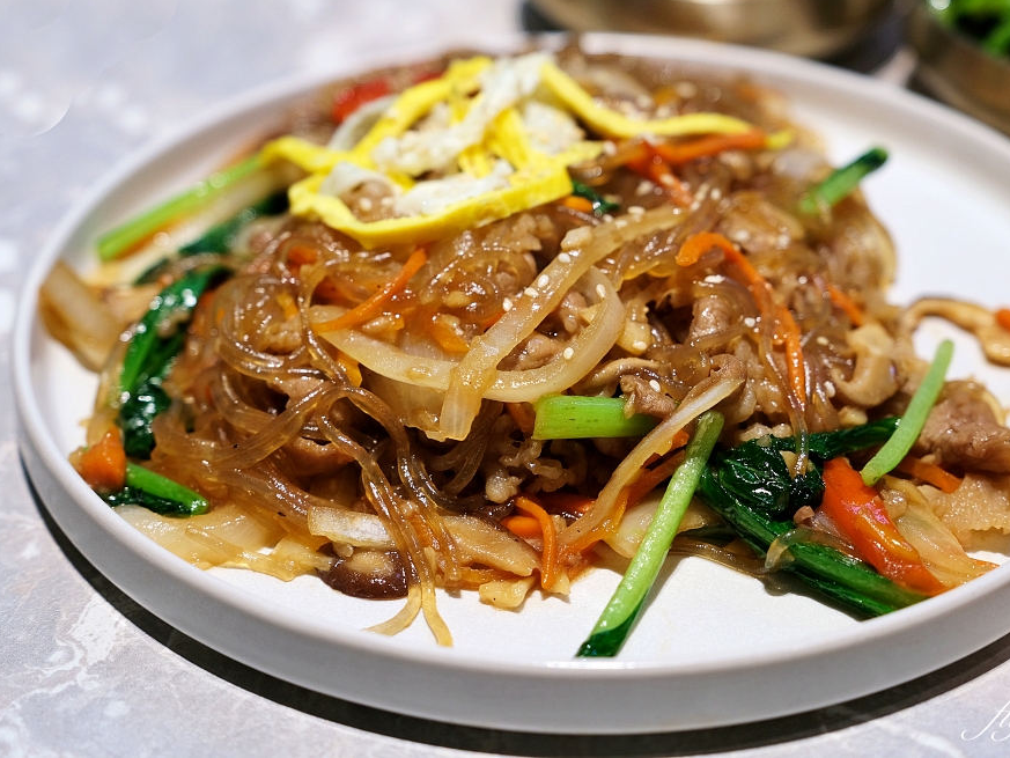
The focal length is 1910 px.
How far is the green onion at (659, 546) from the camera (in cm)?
37.1
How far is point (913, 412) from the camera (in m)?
0.391
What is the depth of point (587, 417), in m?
0.382
